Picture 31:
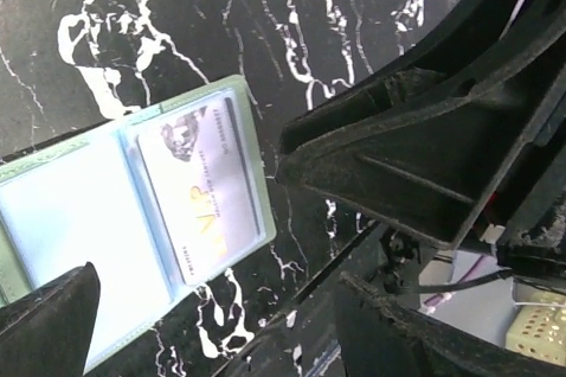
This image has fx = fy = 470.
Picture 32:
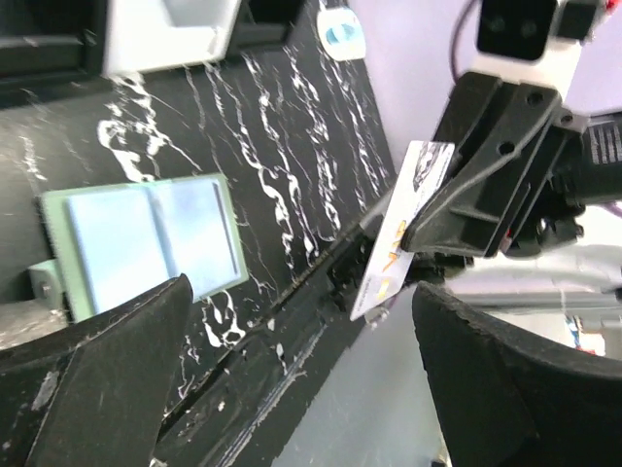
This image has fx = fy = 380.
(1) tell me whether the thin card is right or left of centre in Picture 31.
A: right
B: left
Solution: B
